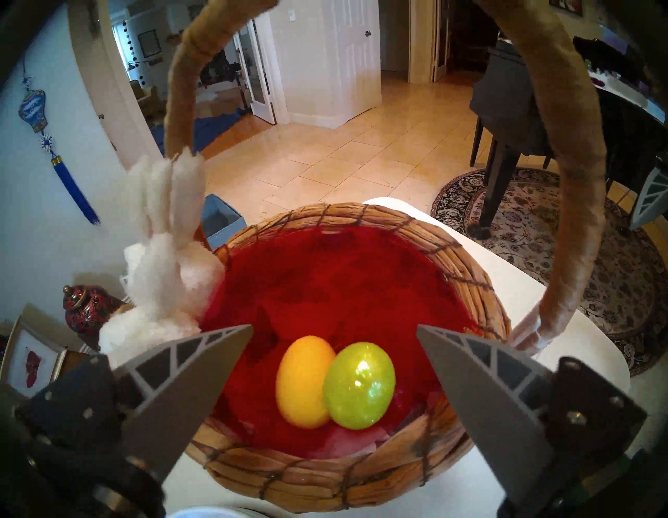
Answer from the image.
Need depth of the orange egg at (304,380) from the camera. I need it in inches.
5.3
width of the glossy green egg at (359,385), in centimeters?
3.4
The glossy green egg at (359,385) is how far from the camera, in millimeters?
111
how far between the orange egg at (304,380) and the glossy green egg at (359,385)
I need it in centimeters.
3.8
